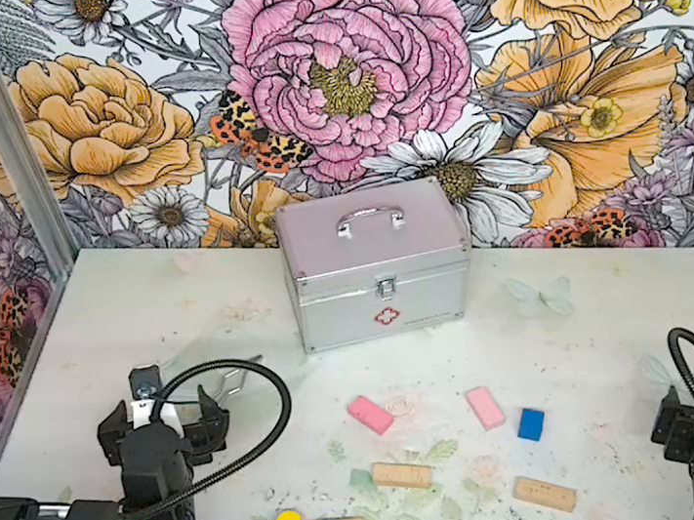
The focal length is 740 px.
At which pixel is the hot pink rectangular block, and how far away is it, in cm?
(365, 412), 103.1 cm
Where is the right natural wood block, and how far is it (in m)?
(560, 497), 0.947 m
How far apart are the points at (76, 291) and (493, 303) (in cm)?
66.1
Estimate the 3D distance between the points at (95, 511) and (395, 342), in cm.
64.8
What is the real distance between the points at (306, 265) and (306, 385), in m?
0.183
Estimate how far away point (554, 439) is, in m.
1.020
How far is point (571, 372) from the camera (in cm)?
109.8
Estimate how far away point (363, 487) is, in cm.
96.7
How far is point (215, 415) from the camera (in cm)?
87.6
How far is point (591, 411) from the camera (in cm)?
105.5
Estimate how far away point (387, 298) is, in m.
1.051
